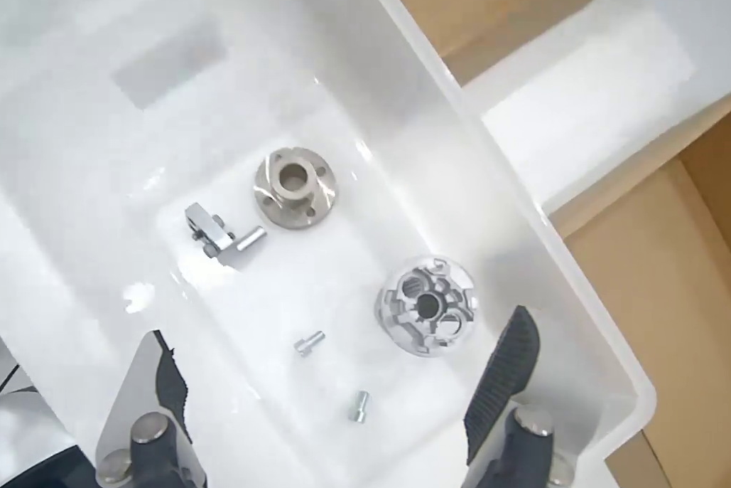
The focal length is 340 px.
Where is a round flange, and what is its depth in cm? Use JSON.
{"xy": [293, 193], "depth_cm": 22.4}
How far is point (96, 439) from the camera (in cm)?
22.5
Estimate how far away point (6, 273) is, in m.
0.222
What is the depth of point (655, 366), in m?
0.263
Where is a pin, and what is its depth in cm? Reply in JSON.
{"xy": [253, 239], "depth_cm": 23.0}
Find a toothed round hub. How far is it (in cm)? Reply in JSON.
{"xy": [428, 313], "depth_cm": 19.3}
